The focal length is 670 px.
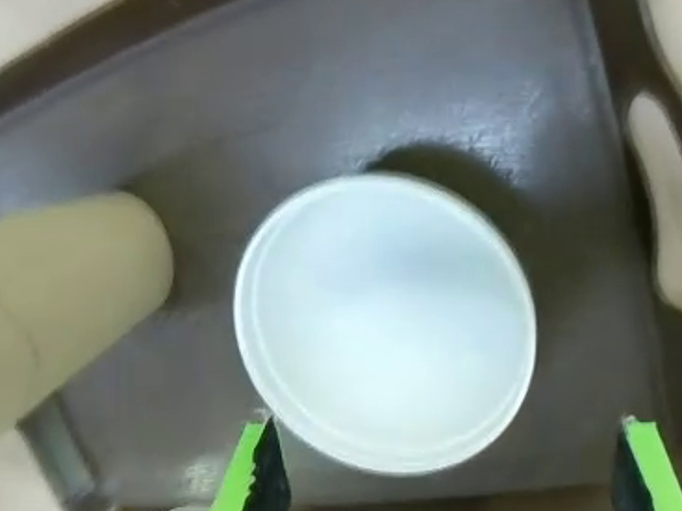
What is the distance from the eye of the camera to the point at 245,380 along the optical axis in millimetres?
337

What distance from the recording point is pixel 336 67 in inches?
10.69

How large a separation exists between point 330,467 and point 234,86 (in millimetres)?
194

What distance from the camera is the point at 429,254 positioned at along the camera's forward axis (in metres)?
0.276

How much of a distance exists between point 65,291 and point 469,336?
167 mm

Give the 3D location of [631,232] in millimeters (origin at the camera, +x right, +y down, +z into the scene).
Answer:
(115, -9, 249)

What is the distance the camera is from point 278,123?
288 millimetres

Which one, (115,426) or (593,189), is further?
(115,426)

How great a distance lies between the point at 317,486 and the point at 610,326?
6.91 inches

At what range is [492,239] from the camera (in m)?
0.227

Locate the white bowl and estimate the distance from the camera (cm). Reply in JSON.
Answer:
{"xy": [386, 321], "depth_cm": 28.7}

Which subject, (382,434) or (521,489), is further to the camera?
(521,489)

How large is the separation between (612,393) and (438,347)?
8.0cm

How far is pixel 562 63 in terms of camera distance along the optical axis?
0.240 meters

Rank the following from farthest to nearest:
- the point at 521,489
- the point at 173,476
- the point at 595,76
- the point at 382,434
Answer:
the point at 173,476 → the point at 521,489 → the point at 382,434 → the point at 595,76

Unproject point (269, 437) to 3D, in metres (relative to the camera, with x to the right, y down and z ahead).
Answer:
(-0.016, 0.038, 0.137)

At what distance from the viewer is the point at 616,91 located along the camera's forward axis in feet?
0.766

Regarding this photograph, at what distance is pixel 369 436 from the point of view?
26.5 centimetres
